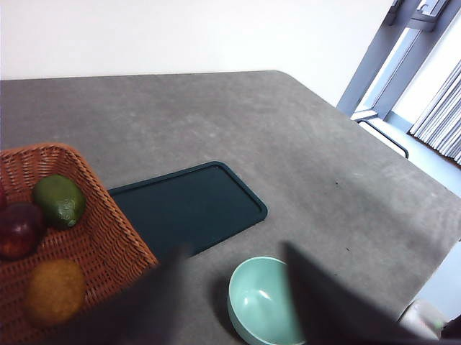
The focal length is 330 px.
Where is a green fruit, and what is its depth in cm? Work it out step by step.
Position in the image: (61, 201)
Edge pixels: (45, 177), (75, 223)
Size in pixels = √((75 - 45)² + (223 - 177)²) = 55 px
True size ≈ 7.4 cm
Depth = focal length × true size / size in pixels = 330 × 7.4 / 55 = 44.4 cm
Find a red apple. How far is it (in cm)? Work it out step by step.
Position in the image: (23, 229)
Edge pixels: (23, 203), (23, 256)
Size in pixels = 256 - 203 = 53 px
True size ≈ 6.2 cm
Depth = focal length × true size / size in pixels = 330 × 6.2 / 53 = 38.6 cm
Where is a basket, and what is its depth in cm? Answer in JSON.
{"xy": [96, 231], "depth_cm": 43.5}
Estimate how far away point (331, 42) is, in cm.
133.7
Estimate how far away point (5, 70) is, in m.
0.647
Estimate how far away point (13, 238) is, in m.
0.361
